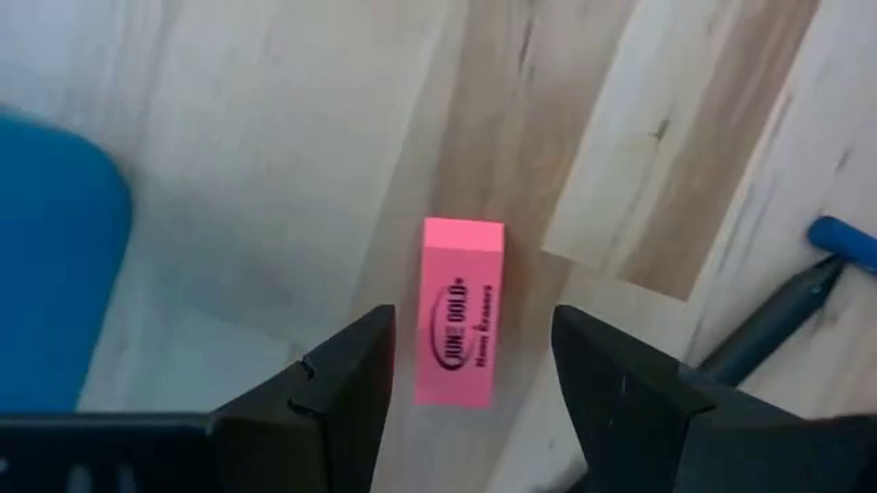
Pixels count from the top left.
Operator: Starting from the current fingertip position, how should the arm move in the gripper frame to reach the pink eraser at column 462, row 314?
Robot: Head 0.5 cm to the left, 0.1 cm up and 0.5 cm forward.
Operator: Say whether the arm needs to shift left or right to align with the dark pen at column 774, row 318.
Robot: Right, that's it.
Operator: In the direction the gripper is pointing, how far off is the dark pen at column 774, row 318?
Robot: Approx. 0.8 cm.
